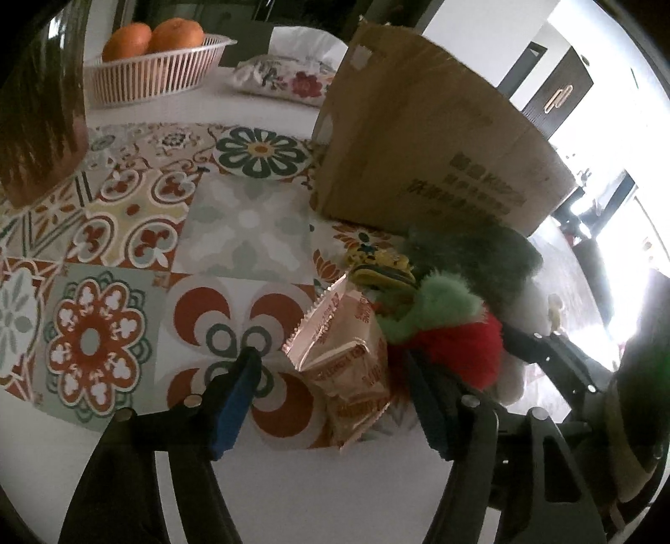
The camera sees the spot at column 166, row 168 at a depth of 17.1 centimetres.
Going straight from the spot at column 139, row 276 to the table at column 292, row 481 covers 14.5 centimetres.
Measured from the camera, the spot at column 353, row 447 sits behind the table at column 292, row 481 by 2.0 centimetres.
The segment joining the spot at column 353, row 447 and the spot at column 166, row 168 has a length of 25.0 centimetres.
As the crow flies, the spot at column 279, row 261 to the spot at column 242, row 178 is 8.9 centimetres.
The distance between the camera and the spot at column 279, row 261 comes out to 16.7 centimetres.
Looking at the spot at column 334, row 493 and the spot at column 242, row 178, the one further back is the spot at column 242, row 178.
The Euclidean distance from the spot at column 334, row 493 to the spot at column 303, row 383 measures 6.7 centimetres.
